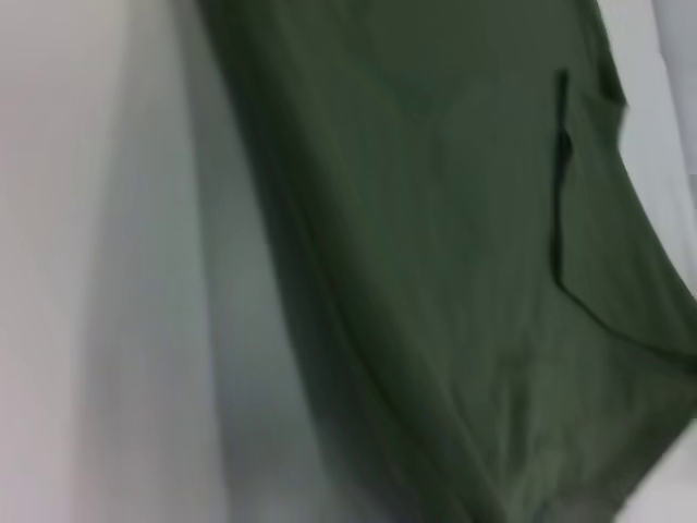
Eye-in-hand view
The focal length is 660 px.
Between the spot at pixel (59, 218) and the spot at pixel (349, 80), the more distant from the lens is the spot at pixel (349, 80).
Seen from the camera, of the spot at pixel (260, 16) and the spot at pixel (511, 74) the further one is the spot at pixel (511, 74).
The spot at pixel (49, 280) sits 163mm from the camera.
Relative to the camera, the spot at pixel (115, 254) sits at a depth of 177mm.
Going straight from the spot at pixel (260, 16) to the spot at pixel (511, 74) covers 229mm.
